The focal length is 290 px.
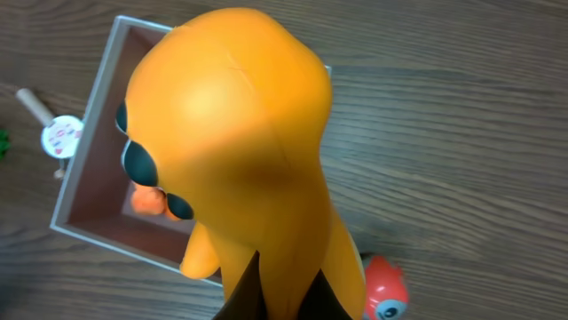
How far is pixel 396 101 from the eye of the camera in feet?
1.027

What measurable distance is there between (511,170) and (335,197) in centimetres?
18.5

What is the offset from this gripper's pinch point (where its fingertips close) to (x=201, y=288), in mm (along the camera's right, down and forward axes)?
(-89, 108, 222)

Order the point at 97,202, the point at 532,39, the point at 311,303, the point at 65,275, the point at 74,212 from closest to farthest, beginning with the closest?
1. the point at 311,303
2. the point at 74,212
3. the point at 97,202
4. the point at 532,39
5. the point at 65,275

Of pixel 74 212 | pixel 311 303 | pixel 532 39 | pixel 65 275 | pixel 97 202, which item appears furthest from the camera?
pixel 65 275

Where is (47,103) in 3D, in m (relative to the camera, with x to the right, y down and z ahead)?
(-0.286, -0.067, 0.348)

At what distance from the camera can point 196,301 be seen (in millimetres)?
316

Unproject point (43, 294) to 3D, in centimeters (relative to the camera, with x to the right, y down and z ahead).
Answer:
(-27.7, 15.8, 33.3)

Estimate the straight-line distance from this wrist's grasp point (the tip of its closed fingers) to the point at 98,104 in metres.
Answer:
0.238

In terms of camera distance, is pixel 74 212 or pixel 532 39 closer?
pixel 74 212

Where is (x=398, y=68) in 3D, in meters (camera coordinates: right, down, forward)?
(0.129, -0.100, 0.315)

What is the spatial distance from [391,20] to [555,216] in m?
0.266

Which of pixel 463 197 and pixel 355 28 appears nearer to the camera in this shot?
pixel 463 197

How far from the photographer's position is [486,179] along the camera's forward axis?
300mm

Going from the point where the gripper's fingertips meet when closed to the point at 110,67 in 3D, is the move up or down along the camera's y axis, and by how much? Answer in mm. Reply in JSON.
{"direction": "up", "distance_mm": 115}

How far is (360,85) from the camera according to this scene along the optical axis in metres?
0.317

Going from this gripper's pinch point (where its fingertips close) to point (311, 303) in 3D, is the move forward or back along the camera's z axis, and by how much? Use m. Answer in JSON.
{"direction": "back", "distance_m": 0.035}

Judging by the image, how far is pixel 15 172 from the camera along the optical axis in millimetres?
345

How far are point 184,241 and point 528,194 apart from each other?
363 millimetres

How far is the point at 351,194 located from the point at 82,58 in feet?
1.176

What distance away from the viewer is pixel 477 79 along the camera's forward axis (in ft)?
1.008

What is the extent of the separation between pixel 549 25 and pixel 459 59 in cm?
9.8

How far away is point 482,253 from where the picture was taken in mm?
295

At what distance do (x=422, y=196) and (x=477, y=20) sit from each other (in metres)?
0.202

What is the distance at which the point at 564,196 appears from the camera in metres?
0.292

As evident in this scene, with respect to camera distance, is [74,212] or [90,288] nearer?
[74,212]

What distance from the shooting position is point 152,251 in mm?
254
